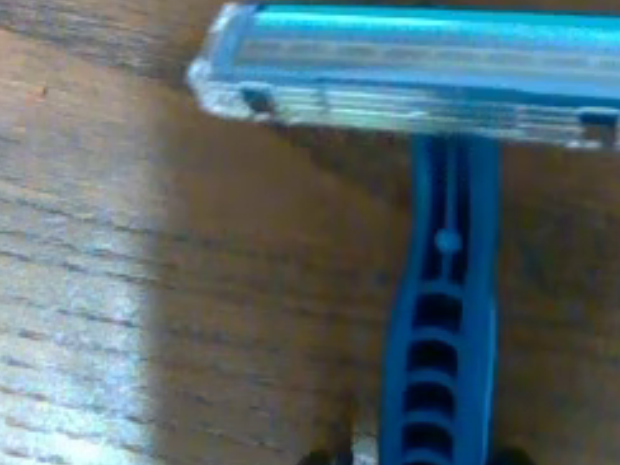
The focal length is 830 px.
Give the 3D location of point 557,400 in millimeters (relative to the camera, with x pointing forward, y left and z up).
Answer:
(93, -29, -19)

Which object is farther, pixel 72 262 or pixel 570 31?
pixel 72 262

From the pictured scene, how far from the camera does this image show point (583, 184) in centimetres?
8.7

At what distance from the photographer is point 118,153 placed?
9.2cm

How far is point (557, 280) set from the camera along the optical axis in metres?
0.09

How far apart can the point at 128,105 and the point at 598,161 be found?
0.05 meters

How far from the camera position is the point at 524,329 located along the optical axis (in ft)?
0.30

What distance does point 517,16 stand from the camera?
0.07m

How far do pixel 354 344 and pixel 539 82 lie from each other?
0.04 meters

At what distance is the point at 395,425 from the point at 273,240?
2.4cm

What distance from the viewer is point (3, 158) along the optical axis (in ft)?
0.30

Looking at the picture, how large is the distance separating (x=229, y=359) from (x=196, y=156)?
0.077 feet

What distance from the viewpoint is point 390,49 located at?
7.4 cm

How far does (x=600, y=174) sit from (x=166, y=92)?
0.156ft

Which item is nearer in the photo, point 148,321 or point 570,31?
point 570,31

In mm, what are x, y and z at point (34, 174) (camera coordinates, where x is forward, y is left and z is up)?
(93, 30, 6)

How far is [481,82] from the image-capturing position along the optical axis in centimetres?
7.1

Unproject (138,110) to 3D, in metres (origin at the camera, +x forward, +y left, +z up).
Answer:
(0.090, 0.018, 0.013)

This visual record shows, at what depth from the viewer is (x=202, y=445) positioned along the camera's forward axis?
99mm

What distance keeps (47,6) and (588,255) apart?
64 mm

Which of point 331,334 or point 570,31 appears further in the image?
point 331,334
